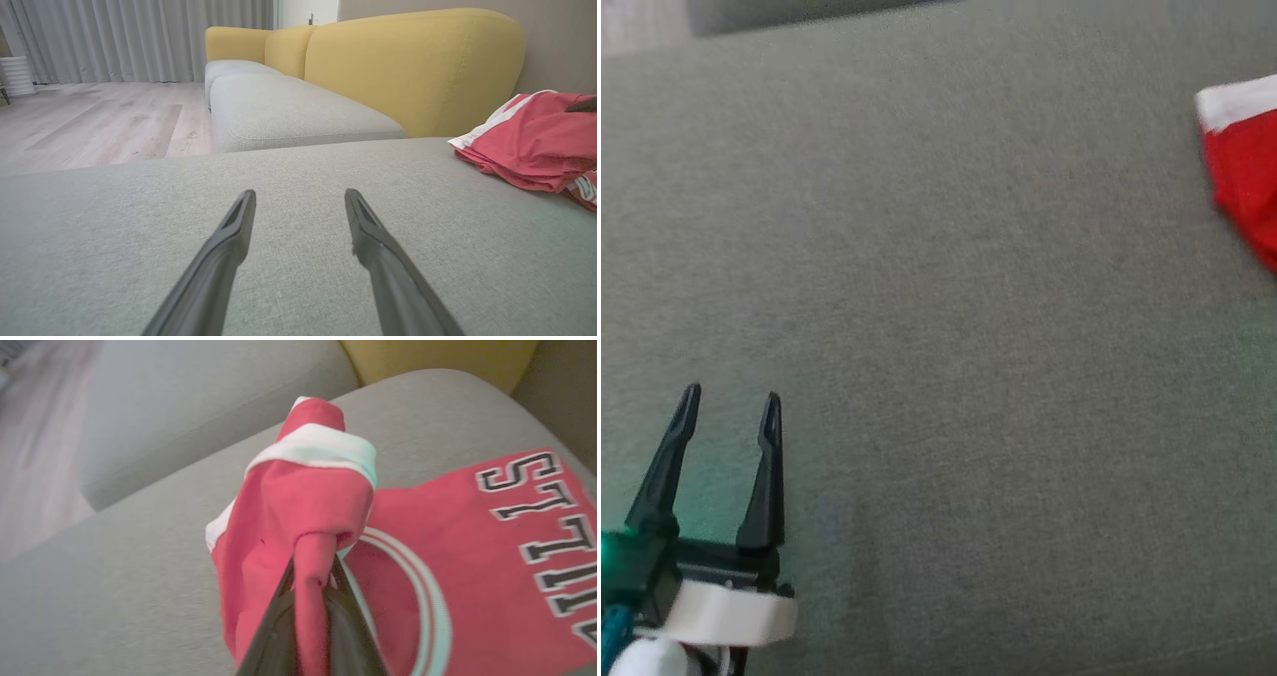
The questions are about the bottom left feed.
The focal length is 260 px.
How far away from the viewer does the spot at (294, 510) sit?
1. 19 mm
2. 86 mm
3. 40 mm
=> 2
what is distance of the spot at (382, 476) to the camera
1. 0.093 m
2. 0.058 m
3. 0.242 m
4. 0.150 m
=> 3
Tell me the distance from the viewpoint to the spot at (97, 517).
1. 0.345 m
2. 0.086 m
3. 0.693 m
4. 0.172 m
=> 1
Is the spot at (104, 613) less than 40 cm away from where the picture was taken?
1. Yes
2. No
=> 1
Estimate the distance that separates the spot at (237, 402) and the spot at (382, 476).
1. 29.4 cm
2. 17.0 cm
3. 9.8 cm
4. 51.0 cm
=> 1
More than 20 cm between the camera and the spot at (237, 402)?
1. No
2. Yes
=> 2
